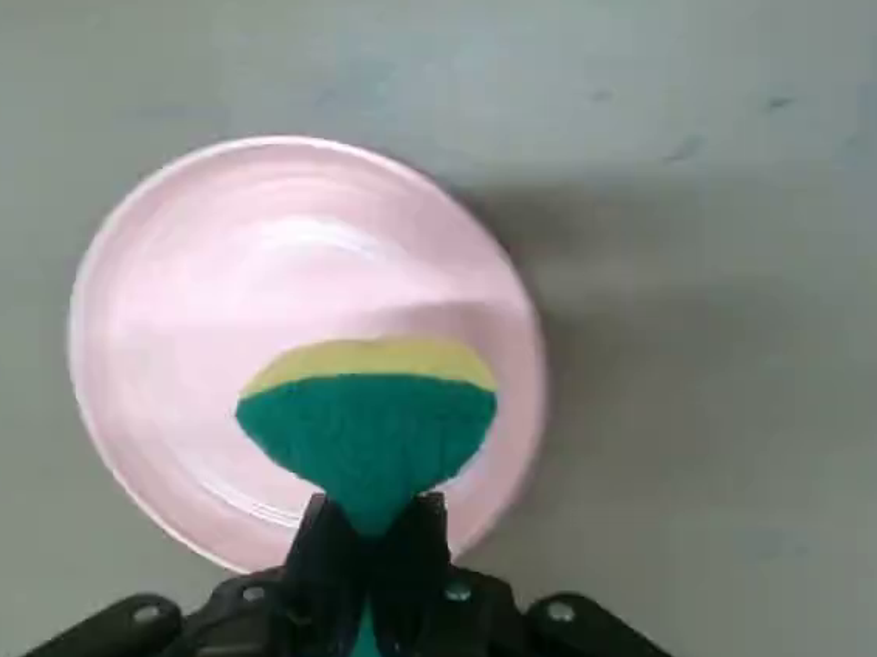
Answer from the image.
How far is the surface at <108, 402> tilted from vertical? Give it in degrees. 58°.
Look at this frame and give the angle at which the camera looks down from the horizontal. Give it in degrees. 73°.
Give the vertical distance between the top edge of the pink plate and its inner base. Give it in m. 0.02m.
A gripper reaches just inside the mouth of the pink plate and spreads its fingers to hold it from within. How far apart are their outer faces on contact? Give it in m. 0.19m.
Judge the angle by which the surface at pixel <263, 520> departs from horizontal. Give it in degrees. 21°.
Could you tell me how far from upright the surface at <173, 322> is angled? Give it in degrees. 78°.
